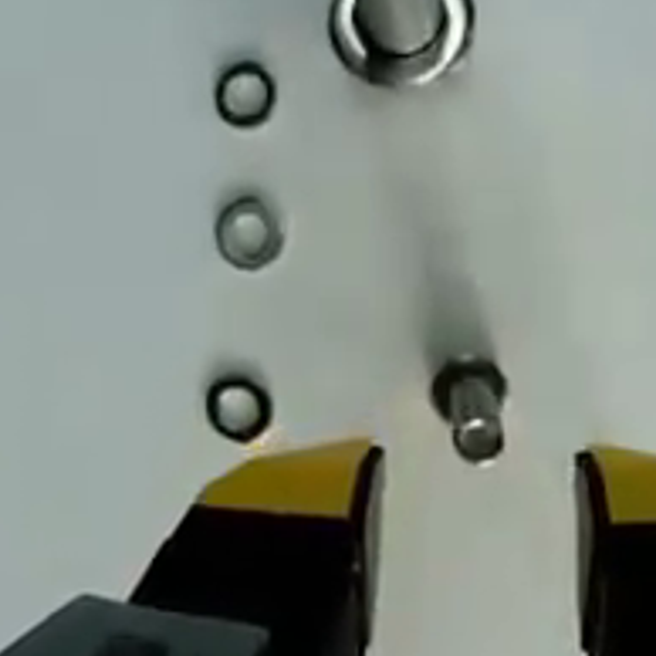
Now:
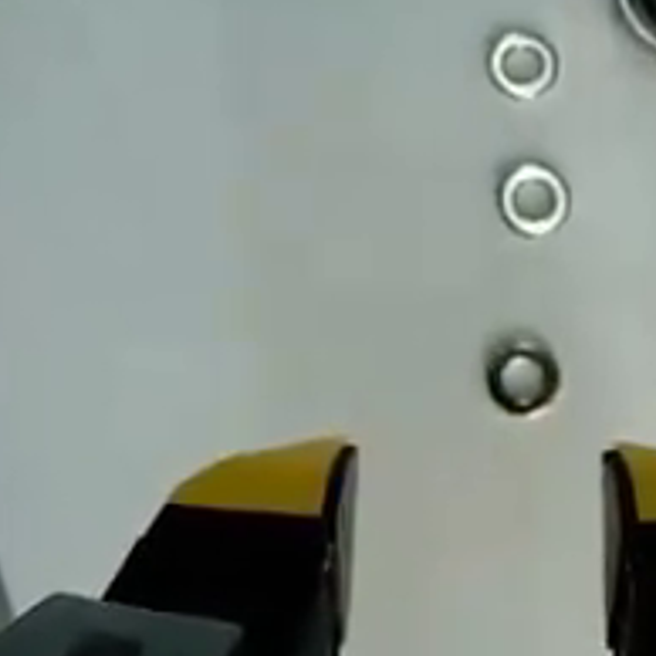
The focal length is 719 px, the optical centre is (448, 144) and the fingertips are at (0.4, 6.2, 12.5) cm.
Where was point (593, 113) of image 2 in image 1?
[312, 147]
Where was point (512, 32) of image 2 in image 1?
[239, 63]
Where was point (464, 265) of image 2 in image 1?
[186, 296]
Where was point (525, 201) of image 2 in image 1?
[242, 237]
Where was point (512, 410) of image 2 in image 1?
[230, 436]
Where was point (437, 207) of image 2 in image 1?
[162, 239]
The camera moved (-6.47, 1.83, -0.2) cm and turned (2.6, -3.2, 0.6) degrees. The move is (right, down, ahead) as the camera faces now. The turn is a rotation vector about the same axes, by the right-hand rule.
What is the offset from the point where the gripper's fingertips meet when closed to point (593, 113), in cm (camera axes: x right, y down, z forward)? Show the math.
Same point in image 1: (312, 147)
Lens distortion: small
With the camera's turn undone = (312, 147) rotated by (-2.6, 3.2, -0.6) degrees = (353, 181)
Disparity in x = 353 - 593 = -240 px
Pixels from centre = 353 - 448 = -95 px
Depth = (focal length * move right - pixels from centre * move ahead) / disparity = (719 * (-6.47) - (-95) * (-0.2)) / (-240) = (-4651.93 - 19) / (-240) = -4670.93 / (-240) = 19.5 cm
Right of the camera = (x - centre x) * depth / focal length = (593 - 448) * 19.5 / 719 = 3.9 cm
Down from the camera = (y - centre y) * depth / focal length = (113 - 144) * 19.5 / 719 = -0.8 cm
From the fingertips = (right, down, depth) - fingertips = (3.9, -0.8, 19.5) - (0.4, 6.2, 12.5) = (3.5, -7.0, 7.0) cm
If I closed now, would that point be between the fingertips? no
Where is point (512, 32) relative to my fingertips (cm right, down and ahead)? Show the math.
Same point in image 1: (239, 63)
Lens distortion: small
With the camera's turn undone = (239, 63) rotated by (-2.6, 3.2, -0.6) degrees = (282, 99)
Disparity in x = 282 - 512 = -230 px
Pixels from centre = 282 - 448 = -166 px
Depth = (focal length * move right - pixels from centre * move ahead) / disparity = (719 * (-6.47) - (-166) * (-0.2)) / (-230) = (-4651.93 - 33.2) / (-230) = -4685.13 / (-230) = 20.4 cm
Right of the camera = (x - centre x) * depth / focal length = (512 - 448) * 20.4 / 719 = 1.8 cm
Down from the camera = (y - centre y) * depth / focal length = (32 - 144) * 20.4 / 719 = -3.2 cm
From the fingertips = (right, down, depth) - fingertips = (1.8, -3.2, 20.4) - (0.4, 6.2, 12.5) = (1.4, -9.4, 7.9) cm
If I closed now, would that point be between the fingertips? no
